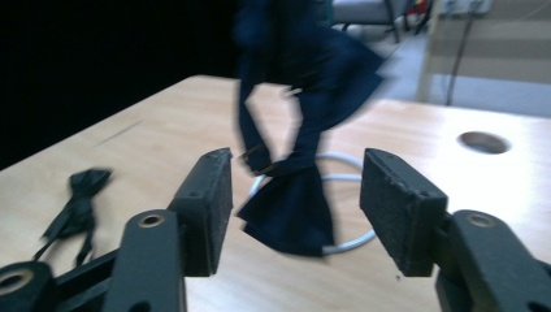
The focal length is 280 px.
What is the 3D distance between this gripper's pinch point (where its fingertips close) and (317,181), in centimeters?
2.4

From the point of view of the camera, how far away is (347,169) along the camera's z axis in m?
0.307

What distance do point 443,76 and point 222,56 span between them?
109.2 cm

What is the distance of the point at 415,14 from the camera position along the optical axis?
3.432 metres

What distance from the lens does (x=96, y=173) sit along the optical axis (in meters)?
0.331

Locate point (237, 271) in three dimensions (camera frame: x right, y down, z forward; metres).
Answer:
(-0.030, 0.091, 0.223)

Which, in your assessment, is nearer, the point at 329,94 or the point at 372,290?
the point at 329,94

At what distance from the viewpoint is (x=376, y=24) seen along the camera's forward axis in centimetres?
288.6

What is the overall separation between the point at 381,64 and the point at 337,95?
0.025 m

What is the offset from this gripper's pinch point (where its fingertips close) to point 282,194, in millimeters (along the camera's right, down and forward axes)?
(-5, 12, 23)

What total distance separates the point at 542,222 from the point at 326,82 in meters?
0.241

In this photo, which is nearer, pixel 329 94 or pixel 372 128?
pixel 329 94

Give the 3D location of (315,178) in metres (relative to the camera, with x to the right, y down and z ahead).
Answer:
(0.019, 0.011, 0.132)

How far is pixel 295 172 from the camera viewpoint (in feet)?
0.430

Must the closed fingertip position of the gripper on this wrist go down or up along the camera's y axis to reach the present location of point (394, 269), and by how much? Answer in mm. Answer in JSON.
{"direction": "down", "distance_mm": 79}

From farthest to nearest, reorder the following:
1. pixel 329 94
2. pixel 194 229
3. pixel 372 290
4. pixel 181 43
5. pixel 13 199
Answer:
pixel 181 43 > pixel 13 199 > pixel 372 290 > pixel 329 94 > pixel 194 229

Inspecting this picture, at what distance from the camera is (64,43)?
96.3 cm

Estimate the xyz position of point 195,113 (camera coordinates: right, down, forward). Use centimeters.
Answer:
(-13.1, -6.9, 46.7)

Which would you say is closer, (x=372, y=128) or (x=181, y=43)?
(x=372, y=128)

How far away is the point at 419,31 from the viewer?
3.173 m

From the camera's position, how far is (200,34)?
1.393 meters

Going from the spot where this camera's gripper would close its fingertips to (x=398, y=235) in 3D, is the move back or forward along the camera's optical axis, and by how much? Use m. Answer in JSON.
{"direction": "back", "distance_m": 0.036}

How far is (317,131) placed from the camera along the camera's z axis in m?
0.127

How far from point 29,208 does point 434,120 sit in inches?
19.75

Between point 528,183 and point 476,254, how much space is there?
29.5cm

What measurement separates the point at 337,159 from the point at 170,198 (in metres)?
0.188

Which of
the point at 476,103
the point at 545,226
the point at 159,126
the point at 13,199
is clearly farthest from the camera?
the point at 476,103
